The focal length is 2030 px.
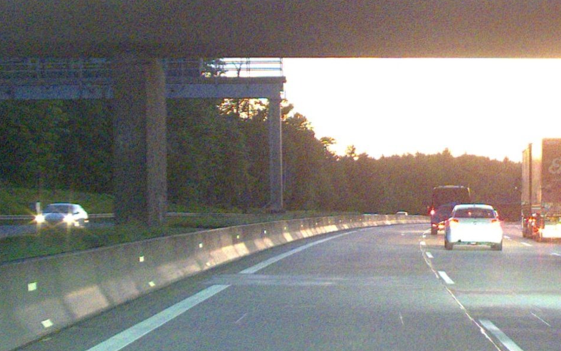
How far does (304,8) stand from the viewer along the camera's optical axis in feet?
149

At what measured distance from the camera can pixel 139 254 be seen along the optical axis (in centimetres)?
3017

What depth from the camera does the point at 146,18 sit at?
149ft

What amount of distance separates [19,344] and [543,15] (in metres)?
27.6

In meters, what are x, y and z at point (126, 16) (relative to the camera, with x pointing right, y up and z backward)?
(-3.43, 3.50, -45.49)

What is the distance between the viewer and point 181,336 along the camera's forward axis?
2079 cm

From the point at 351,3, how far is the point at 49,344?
87.0 feet

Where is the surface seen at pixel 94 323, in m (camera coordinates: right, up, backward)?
(-2.08, -1.65, -22.86)

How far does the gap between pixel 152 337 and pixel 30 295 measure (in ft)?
4.46

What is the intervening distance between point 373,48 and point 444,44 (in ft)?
6.58

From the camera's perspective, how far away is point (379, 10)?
1779 inches

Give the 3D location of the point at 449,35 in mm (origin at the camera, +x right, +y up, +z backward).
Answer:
(3762, 3096, -45172)

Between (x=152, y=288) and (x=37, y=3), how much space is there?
16978 millimetres

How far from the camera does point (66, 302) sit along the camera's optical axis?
22764mm

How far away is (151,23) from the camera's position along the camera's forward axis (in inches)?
1792

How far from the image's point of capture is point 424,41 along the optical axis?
46456 millimetres

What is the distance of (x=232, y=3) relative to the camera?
149ft
